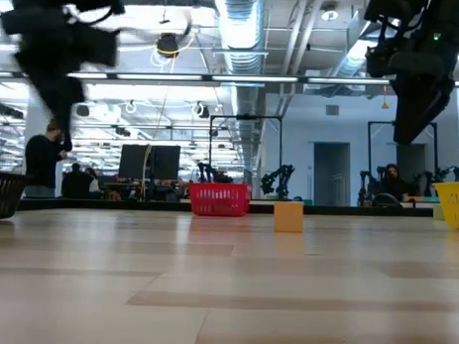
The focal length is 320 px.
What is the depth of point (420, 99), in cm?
39.6
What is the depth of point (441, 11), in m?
0.40
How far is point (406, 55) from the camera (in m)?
0.36
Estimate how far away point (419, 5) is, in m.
0.41
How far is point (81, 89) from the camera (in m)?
0.44
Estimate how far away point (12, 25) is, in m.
0.31
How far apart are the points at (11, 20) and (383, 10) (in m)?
0.43
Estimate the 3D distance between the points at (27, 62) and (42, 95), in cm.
3.6
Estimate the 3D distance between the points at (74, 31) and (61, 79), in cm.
7.5
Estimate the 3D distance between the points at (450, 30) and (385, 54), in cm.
7.7
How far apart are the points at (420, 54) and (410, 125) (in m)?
0.09
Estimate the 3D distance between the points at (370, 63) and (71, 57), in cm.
37.9
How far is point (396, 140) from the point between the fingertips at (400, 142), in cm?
3.0
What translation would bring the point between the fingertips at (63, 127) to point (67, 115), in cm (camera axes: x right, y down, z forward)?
-1.1, -1.9, 2.8
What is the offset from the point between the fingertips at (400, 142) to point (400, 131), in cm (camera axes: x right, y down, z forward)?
-1.4, -1.2, -3.1
